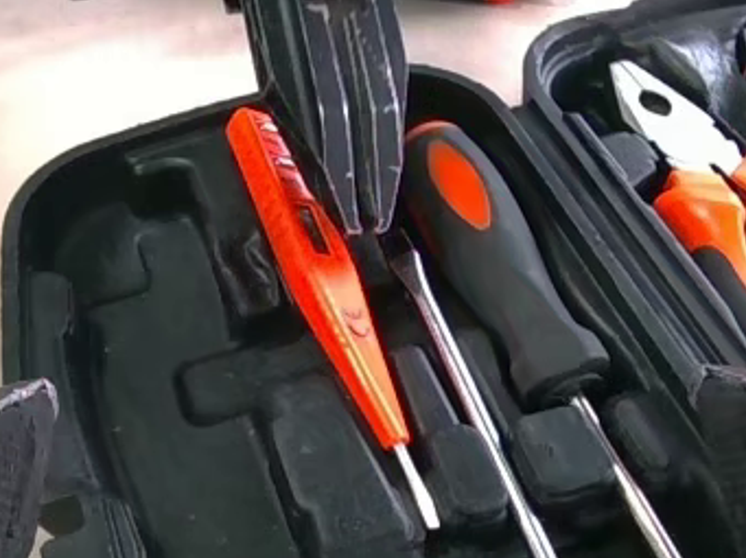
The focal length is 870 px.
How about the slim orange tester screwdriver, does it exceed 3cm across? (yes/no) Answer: no
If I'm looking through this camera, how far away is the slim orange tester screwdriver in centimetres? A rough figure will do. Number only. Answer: 19
